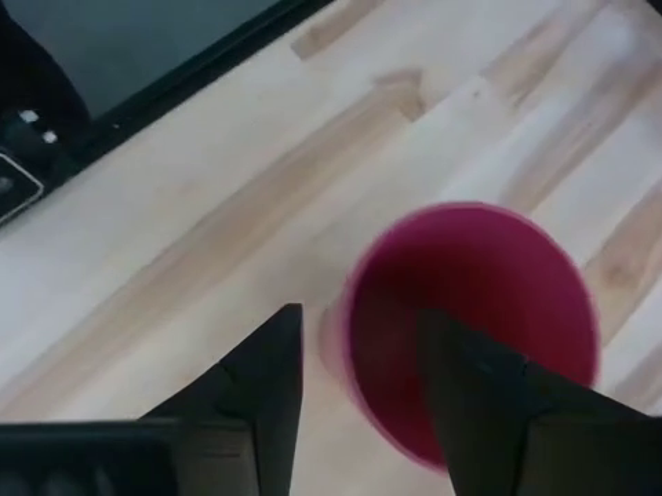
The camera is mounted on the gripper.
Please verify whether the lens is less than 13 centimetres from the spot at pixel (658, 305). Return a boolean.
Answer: False
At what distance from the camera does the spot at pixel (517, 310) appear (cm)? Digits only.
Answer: 16.4
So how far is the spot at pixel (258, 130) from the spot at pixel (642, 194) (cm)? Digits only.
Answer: 25.4
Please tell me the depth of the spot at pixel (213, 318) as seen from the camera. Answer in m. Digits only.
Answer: 0.244
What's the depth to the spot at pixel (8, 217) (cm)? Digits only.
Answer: 23.4
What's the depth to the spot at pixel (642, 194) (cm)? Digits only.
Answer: 29.7
